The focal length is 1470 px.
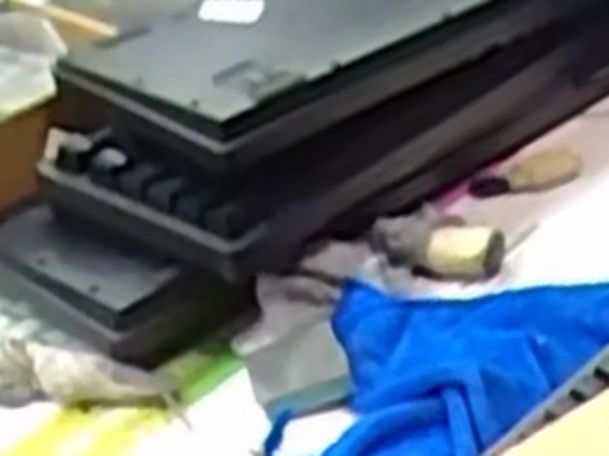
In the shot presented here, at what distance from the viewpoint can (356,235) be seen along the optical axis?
2.491 feet

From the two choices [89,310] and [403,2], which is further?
[403,2]

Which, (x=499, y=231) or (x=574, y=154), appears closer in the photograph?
(x=499, y=231)

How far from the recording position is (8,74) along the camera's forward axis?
799mm

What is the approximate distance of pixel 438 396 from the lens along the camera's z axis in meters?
0.640

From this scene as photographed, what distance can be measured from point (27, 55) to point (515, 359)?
320 mm

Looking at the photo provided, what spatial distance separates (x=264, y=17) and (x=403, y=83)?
0.080m

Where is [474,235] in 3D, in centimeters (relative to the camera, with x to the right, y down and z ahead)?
(8.8, 0.4, 76.1)

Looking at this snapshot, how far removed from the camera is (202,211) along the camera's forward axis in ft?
2.301

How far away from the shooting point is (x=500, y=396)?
0.647m

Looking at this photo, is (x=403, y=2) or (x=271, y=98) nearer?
(x=271, y=98)

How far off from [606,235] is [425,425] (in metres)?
0.243

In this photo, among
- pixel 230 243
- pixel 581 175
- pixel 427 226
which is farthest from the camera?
pixel 581 175

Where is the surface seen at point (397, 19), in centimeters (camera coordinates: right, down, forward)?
(5.0, -11.1, 78.3)

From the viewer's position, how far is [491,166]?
33.24 inches

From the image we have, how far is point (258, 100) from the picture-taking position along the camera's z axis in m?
0.708

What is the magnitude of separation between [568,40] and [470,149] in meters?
0.101

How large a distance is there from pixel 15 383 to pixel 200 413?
0.087 m

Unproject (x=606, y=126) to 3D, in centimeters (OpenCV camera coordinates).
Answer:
(18.6, -6.3, 89.7)

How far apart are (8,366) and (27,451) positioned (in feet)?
0.157

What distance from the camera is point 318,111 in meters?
0.733

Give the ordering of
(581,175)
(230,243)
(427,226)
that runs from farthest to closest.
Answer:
(581,175) > (427,226) > (230,243)

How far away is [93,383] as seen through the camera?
696 mm
